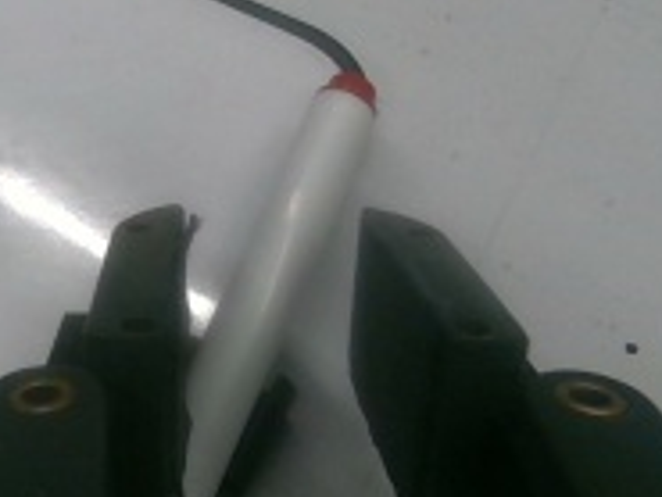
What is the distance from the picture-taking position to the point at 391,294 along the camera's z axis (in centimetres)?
8.8

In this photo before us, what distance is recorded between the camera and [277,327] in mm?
115

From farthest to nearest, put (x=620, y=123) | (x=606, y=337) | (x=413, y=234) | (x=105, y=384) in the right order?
1. (x=620, y=123)
2. (x=606, y=337)
3. (x=413, y=234)
4. (x=105, y=384)

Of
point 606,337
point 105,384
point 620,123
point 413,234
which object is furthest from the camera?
point 620,123

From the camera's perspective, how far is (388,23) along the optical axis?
157 mm

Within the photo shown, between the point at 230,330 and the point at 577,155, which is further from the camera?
the point at 577,155

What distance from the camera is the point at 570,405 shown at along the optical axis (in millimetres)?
73

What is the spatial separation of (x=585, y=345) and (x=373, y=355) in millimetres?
49

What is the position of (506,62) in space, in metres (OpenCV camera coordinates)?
(0.033, -0.036, 0.156)

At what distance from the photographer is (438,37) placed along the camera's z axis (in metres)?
0.157

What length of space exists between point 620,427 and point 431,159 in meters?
0.077

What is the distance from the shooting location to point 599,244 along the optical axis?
137mm

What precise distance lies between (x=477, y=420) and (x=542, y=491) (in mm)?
11

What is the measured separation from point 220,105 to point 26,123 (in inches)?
1.34

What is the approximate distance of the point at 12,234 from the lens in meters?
0.117

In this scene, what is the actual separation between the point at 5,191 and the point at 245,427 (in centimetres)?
5.5

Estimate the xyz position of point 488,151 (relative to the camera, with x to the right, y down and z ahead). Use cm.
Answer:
(2.7, -1.7, 14.4)

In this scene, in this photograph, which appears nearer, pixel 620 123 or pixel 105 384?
pixel 105 384

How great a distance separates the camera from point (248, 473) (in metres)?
0.108

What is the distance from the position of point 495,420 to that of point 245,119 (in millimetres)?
77

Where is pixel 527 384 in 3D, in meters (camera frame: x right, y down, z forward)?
(0.018, 0.013, 0.075)

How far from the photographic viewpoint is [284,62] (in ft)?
0.475

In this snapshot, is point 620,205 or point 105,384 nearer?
point 105,384
